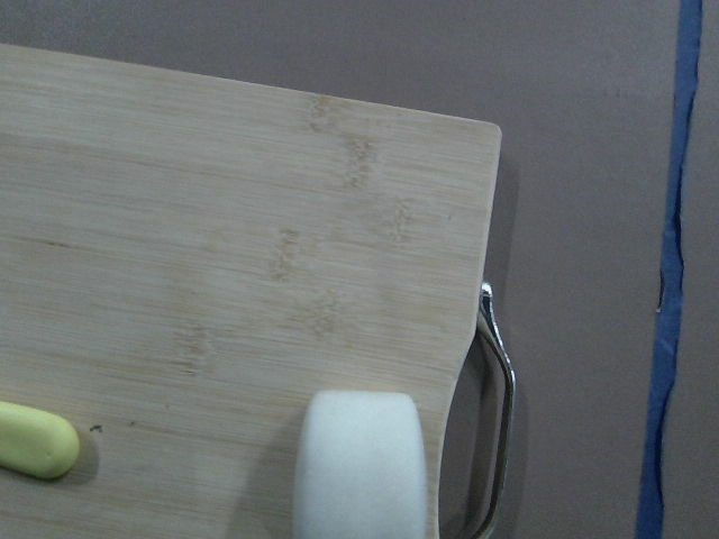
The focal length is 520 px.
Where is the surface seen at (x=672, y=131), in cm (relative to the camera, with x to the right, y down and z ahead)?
(12.7, -5.7, 21.1)

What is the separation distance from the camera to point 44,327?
7.30 inches

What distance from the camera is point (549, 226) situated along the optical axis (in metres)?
0.205

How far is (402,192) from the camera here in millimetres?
192

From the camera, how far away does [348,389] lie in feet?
0.601

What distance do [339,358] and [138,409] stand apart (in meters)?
0.072

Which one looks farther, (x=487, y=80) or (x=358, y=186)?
(x=487, y=80)

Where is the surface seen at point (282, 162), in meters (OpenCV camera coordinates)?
(-0.029, -0.041, 0.193)

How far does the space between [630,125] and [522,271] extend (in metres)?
0.076

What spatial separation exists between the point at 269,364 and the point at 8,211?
4.36 inches

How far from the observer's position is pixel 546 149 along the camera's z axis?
0.209 meters

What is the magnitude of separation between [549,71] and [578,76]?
1.2 cm

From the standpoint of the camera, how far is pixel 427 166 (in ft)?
0.636

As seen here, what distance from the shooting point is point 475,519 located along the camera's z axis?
0.623ft

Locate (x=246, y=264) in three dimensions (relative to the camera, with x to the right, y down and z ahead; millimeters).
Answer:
(-41, -3, 189)

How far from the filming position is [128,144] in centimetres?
19.4

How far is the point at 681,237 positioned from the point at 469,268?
0.295 feet

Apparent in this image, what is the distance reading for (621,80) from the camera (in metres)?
0.214

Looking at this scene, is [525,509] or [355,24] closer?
[525,509]

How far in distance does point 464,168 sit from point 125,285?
13.0 cm

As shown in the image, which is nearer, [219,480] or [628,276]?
[219,480]
